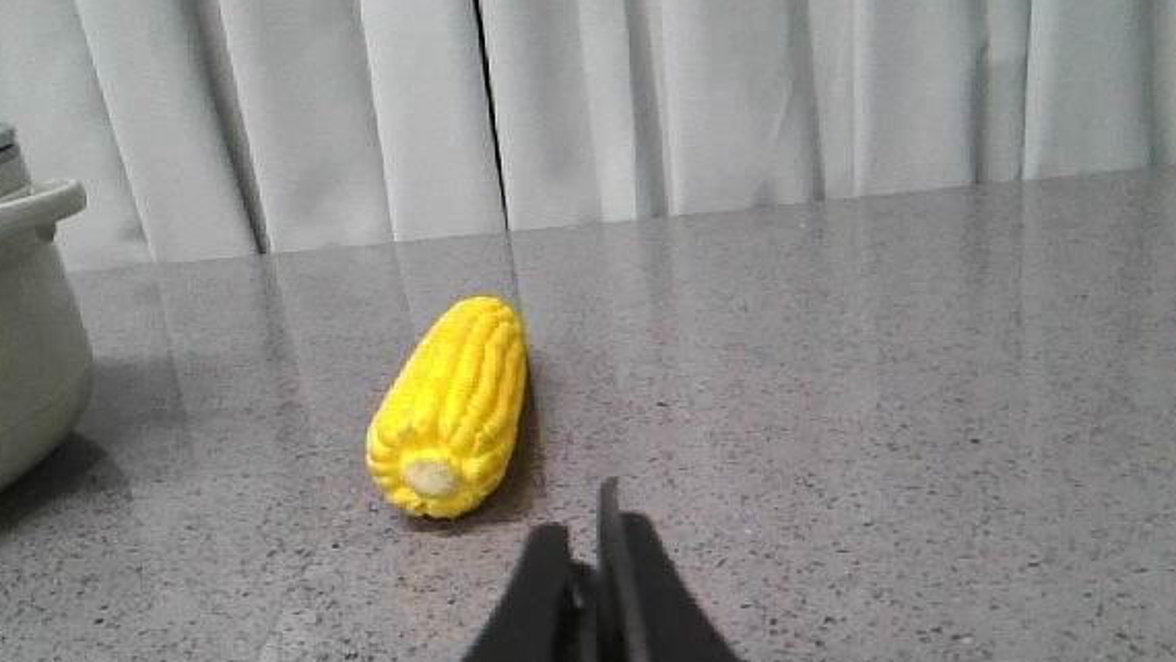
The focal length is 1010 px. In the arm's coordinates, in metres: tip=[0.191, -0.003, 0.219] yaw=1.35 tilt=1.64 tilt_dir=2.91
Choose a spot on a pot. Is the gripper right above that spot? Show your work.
Pot: pixel (5, 345)
Spot straight below the gripper: below the picture
Offset right in the picture ≈ -0.230 m
Offset up in the picture ≈ 0.273 m
Picture right, in the arm's axes = (cos(yaw), sin(yaw)) = (cos(1.35), sin(1.35)) = (0.219, 0.976)
Picture up, in the arm's axes = (-sin(yaw), cos(yaw)) = (-0.976, 0.219)
Move = offset right · picture right + offset up · picture up = -0.230 · (0.219, 0.976) + 0.273 · (-0.976, 0.219) = (-0.317, -0.165) m
Target = tip + move = (0.191, -0.003) + (-0.317, -0.165) = (-0.126, -0.168) m
Distance to move = √((-0.317)² + (-0.165)²) = 0.357 m
Lined up (within 0.02 m)? 0.357 ≥ 0.02, so no
